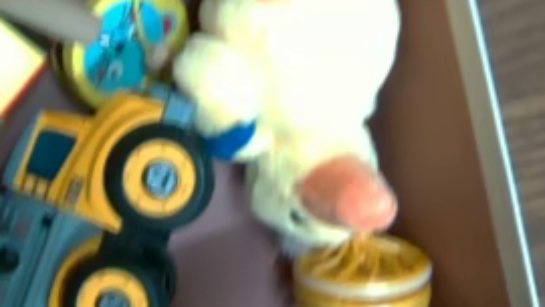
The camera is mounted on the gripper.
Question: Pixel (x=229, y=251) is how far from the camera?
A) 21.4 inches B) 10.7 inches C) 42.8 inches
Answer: B

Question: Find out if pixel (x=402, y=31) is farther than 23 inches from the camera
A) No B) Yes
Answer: A

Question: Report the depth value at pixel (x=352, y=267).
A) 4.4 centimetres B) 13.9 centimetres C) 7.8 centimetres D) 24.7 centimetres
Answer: D

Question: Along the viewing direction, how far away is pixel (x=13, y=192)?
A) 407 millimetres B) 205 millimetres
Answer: B

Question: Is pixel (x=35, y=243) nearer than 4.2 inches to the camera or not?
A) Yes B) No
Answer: B

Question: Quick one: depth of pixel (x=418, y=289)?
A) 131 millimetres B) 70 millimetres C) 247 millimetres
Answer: C

